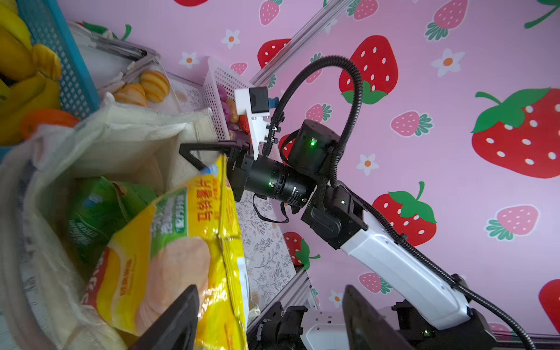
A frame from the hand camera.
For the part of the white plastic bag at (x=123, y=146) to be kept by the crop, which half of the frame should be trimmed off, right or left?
right

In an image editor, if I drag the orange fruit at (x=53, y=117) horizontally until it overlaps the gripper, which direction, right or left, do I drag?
right

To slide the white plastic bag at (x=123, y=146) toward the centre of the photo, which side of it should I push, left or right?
left

